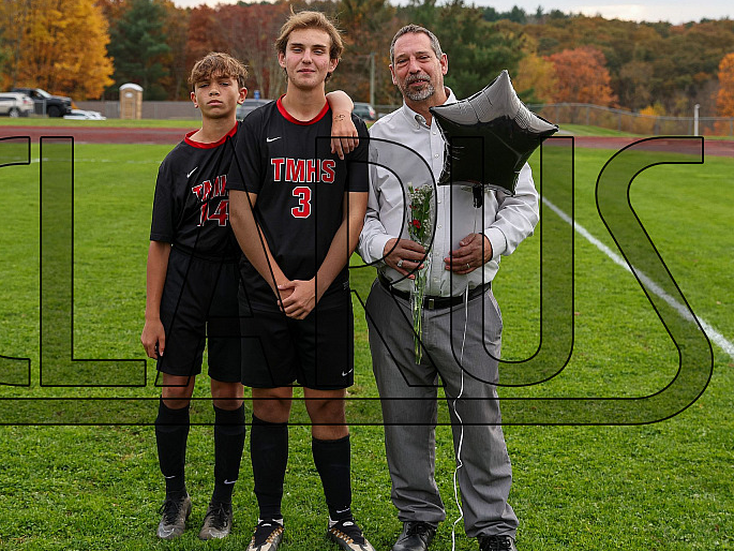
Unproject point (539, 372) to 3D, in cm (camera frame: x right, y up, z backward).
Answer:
(71, -40, -379)

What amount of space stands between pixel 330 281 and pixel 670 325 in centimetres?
356

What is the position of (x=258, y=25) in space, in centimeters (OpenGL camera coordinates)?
(-723, 1671, -6038)

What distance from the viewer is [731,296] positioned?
823 centimetres

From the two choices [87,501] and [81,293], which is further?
[81,293]

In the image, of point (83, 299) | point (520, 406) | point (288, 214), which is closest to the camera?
point (288, 214)

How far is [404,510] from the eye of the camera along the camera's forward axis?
135 inches

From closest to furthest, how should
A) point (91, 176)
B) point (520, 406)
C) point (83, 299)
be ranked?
point (520, 406) < point (83, 299) < point (91, 176)

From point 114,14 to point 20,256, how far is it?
65772mm

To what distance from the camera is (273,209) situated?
9.98 feet

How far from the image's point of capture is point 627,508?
389 cm

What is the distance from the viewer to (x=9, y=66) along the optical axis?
56.0 m

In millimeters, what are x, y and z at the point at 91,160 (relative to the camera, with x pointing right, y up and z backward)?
(-6292, 2634, -20429)

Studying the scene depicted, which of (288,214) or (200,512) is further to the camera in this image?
(200,512)

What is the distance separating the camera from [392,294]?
10.7 feet

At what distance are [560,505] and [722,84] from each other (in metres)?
72.7

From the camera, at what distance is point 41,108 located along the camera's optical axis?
43134 mm

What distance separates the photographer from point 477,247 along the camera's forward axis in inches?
122

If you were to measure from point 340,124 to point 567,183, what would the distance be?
3.83 ft

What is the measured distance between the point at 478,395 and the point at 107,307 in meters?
4.72

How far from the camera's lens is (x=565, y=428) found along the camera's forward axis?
4966mm

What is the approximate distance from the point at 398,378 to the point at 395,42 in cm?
120

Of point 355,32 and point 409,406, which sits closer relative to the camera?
point 409,406
